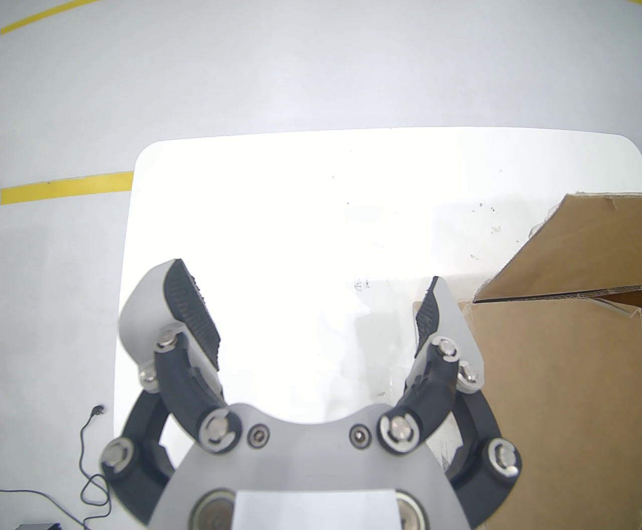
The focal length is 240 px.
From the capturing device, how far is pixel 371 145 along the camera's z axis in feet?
1.44

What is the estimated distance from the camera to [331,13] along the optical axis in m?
0.58

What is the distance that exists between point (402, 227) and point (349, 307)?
0.17 m

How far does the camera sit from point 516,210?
1.357 ft

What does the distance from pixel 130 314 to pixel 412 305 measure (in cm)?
36.0

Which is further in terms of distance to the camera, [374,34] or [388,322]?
[374,34]

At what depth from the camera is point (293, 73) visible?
524mm

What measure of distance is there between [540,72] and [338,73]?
503 millimetres

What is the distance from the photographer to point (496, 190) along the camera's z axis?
423mm

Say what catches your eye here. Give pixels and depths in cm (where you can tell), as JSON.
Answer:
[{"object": "box", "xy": [551, 360]}, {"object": "bare table", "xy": [301, 200], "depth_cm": 42.1}]

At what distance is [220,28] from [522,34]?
2.654 feet

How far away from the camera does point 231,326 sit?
0.35 m

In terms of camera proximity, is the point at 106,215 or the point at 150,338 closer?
the point at 150,338

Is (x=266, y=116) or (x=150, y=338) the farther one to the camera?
(x=266, y=116)

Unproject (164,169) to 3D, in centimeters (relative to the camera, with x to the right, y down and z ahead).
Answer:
(-27.0, -17.8, 42.9)

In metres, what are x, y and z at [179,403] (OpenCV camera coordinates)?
(-0.037, 0.038, 0.065)

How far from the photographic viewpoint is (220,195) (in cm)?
42.1

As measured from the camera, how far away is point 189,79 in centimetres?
53.6
